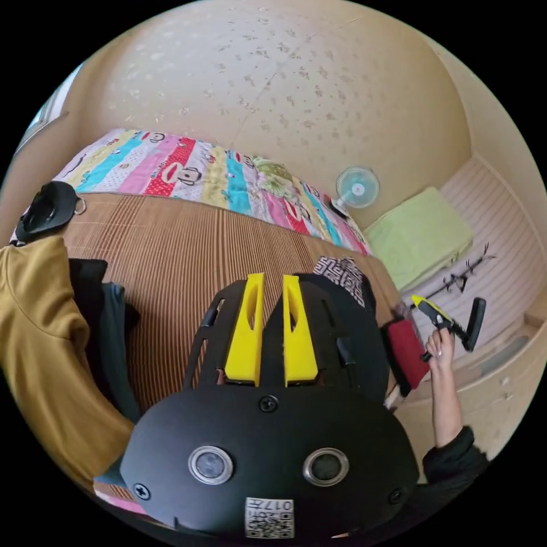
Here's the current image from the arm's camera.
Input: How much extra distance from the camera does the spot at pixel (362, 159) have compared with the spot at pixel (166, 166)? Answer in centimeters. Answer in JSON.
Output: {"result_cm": 67.1}
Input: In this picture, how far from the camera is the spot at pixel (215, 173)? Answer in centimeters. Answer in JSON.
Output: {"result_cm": 72.1}
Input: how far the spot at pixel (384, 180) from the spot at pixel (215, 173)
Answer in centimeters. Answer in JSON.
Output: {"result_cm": 190.4}
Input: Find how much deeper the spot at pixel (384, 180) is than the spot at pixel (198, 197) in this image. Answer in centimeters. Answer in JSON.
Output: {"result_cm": 91.8}
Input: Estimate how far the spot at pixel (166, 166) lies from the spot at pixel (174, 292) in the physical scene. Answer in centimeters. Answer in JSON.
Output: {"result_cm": 67.5}
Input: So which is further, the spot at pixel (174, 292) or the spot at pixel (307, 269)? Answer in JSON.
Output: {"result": "spot at pixel (307, 269)"}
